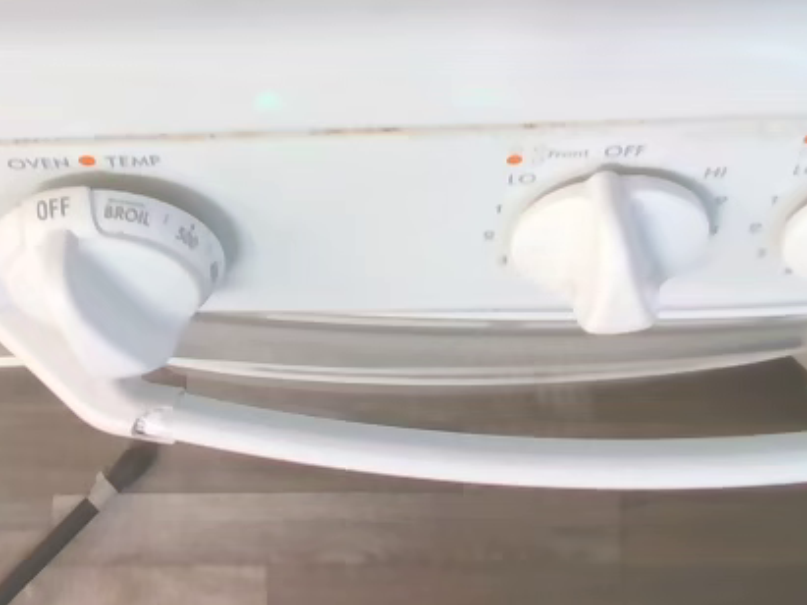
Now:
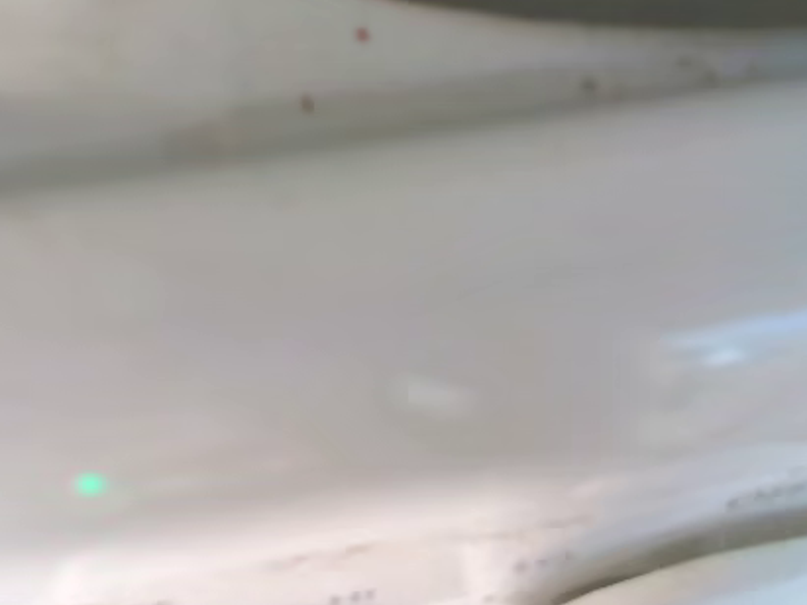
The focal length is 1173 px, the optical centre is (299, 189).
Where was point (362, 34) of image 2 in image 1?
out of view
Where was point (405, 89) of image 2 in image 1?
out of view
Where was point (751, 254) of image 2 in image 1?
out of view
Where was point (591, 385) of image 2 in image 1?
out of view
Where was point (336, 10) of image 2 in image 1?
out of view
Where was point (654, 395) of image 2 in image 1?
out of view
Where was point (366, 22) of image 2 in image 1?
out of view
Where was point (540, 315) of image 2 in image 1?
out of view
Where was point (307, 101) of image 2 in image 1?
out of view
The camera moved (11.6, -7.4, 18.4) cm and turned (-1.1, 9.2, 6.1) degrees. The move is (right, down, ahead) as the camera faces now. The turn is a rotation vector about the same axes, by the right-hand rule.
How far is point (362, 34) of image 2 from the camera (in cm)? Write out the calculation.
Match in image 1: out of view, so can't triangulate
Depth by eye ≈ 10.7 cm
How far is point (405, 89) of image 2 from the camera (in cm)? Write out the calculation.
Match in image 1: out of view, so can't triangulate
Depth by eye ≈ 10.7 cm
